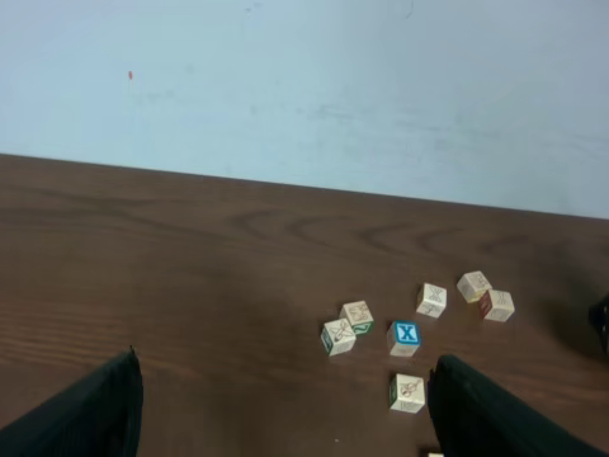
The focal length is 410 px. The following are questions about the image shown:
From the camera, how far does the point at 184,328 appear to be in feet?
1.625

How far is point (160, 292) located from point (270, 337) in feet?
0.506

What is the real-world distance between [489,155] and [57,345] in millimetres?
660

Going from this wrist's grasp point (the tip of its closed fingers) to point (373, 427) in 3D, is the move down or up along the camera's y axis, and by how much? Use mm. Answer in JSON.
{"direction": "down", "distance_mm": 183}

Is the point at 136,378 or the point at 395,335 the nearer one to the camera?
the point at 136,378

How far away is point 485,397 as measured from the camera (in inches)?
2.89

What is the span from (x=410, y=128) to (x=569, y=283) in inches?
13.40

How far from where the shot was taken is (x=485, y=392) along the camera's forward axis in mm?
74

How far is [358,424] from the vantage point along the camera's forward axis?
45.0 centimetres

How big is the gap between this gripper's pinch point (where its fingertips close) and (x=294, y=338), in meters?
0.426

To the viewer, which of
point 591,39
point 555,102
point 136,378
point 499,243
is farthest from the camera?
point 499,243

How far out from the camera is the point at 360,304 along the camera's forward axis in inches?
20.61

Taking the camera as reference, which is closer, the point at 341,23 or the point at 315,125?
the point at 341,23

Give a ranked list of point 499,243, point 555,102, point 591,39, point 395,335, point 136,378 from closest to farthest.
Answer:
point 136,378 < point 395,335 < point 591,39 < point 555,102 < point 499,243

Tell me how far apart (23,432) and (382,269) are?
1.875 ft

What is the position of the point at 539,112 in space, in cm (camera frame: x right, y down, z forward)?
(34.1, -16.8, 60.9)

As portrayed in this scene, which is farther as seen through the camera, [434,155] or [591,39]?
[434,155]

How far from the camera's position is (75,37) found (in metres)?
0.529

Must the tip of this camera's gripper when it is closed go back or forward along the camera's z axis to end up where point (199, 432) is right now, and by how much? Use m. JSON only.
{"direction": "forward", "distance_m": 0.323}

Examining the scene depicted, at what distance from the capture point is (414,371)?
0.504 m

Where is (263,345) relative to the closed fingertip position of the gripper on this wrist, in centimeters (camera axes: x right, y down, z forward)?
(-4.5, 10.8, 40.0)

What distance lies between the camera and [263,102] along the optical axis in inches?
23.44

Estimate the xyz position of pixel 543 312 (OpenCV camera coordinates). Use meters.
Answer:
(0.339, 0.120, 0.597)

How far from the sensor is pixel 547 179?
701 millimetres

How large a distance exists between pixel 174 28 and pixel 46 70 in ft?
0.667

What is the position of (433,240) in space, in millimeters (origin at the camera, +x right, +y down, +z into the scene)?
(204, 19, 665)

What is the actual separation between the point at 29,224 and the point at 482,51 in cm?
66.5
